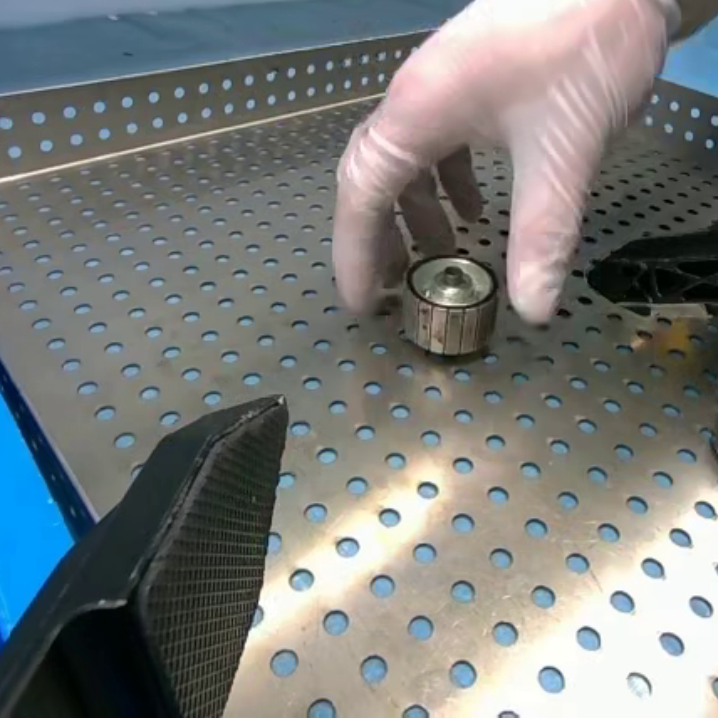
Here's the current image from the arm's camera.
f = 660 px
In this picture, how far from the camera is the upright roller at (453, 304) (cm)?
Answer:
23.2 centimetres
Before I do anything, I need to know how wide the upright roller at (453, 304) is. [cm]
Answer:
3.4 centimetres
